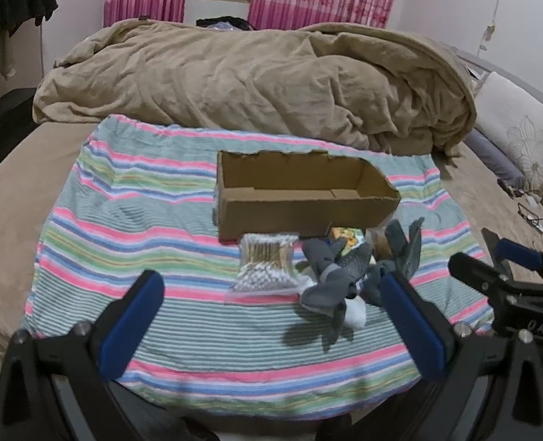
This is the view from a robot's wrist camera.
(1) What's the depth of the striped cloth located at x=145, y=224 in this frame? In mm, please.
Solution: Approximately 324mm.
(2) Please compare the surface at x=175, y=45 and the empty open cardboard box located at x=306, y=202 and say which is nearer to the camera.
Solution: The empty open cardboard box located at x=306, y=202.
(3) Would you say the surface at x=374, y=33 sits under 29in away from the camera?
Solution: Yes.
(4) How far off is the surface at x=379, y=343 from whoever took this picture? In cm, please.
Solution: Approximately 28.8cm.
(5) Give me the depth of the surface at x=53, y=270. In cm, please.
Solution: Approximately 23.0cm.
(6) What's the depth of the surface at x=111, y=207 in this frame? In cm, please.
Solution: Approximately 33.7cm.
